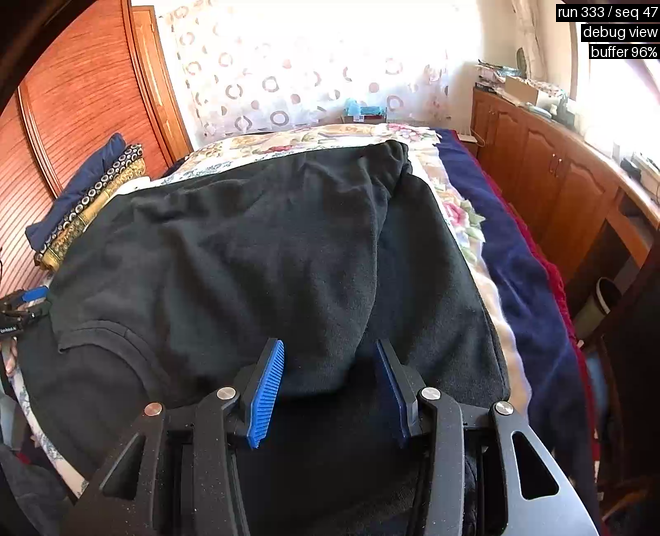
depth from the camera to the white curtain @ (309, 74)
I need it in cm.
Approximately 150.3 cm

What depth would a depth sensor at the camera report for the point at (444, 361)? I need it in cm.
Approximately 12.2 cm

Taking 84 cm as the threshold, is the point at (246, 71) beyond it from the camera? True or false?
True

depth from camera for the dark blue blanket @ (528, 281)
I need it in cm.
Approximately 47.7 cm

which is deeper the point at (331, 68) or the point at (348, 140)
The point at (331, 68)

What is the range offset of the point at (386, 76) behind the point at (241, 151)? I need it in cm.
Approximately 27.4 cm

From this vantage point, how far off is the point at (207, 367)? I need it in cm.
Approximately 13.0 cm

